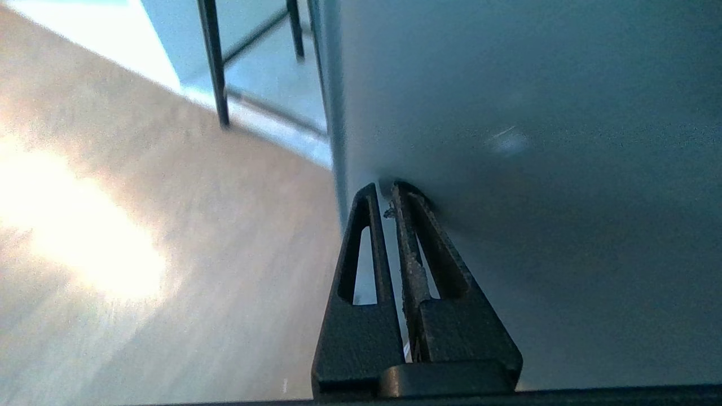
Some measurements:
From the viewpoint of this photo, the spot at (82, 91) is 118.4 cm away.
The depth at the spot at (187, 101) is 114.3 cm.
A straight line from the spot at (82, 91) to the spot at (252, 144) would be 65.6 cm long.
Of the pair the spot at (202, 46) and the spot at (307, 193), the one farther out is the spot at (202, 46).
Along the camera's viewing axis, the spot at (252, 144) is 103.6 cm out.
Of the spot at (175, 256) and the spot at (475, 201), the one nearer the lens is the spot at (475, 201).
